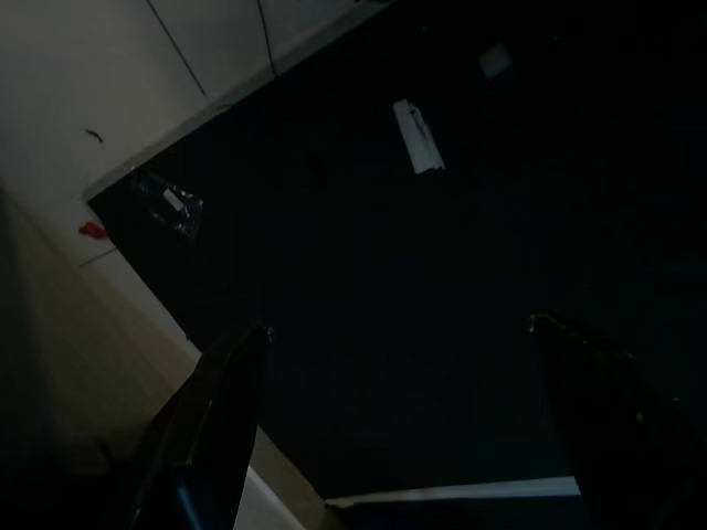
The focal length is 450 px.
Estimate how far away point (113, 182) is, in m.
0.76
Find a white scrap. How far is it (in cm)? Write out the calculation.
Location: (417, 135)
Endpoints: (404, 99), (430, 170)
Size in pixels = √((430 - 404)² + (170 - 99)²) = 76 px
Real size ≈ 9.4 cm
Distance = focal length · real size / size in pixels = 450 · 9.4 / 76 = 55.7 cm
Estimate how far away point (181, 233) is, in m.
0.76
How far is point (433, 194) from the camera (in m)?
0.60
